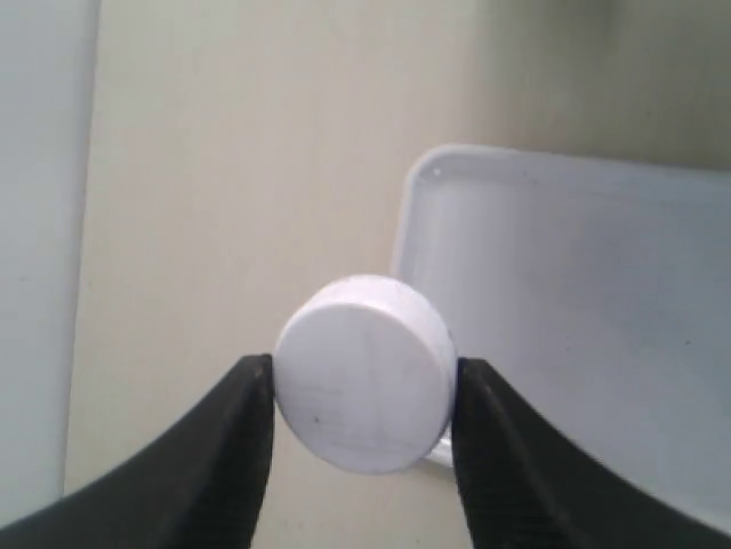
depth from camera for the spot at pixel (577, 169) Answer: Approximately 31.0 cm.
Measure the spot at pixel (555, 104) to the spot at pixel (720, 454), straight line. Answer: Approximately 20.4 cm.
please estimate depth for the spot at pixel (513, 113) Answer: Approximately 32.5 cm.
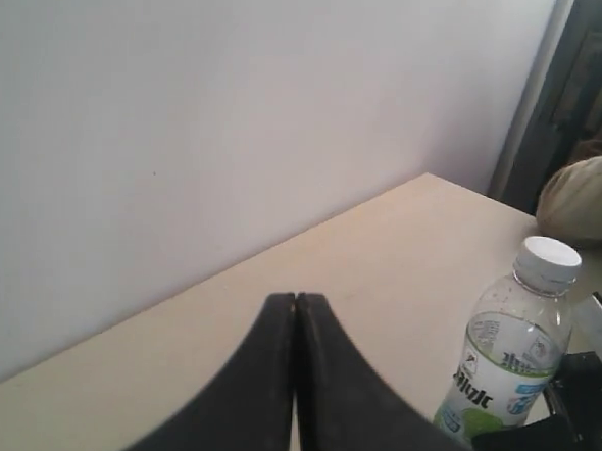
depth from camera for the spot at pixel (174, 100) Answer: Approximately 50.3 cm.
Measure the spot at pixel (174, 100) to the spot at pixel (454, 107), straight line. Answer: Approximately 71.1 cm.
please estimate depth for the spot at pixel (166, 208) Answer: Approximately 56.4 cm.
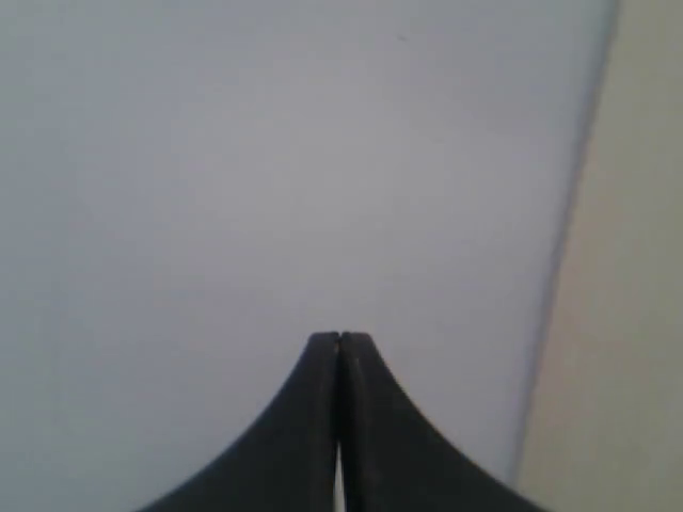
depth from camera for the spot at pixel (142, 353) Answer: Approximately 33.8 cm.
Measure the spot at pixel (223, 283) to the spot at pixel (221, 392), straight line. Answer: Approximately 7.7 cm.
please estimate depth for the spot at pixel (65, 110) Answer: Approximately 29.4 cm.
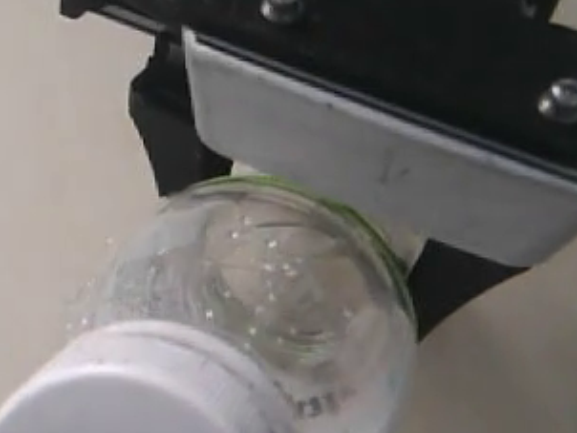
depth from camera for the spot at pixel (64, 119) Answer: Approximately 39.9 cm.
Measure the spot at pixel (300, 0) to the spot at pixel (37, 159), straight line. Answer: Approximately 27.6 cm.
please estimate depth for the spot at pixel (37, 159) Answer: Approximately 40.3 cm.
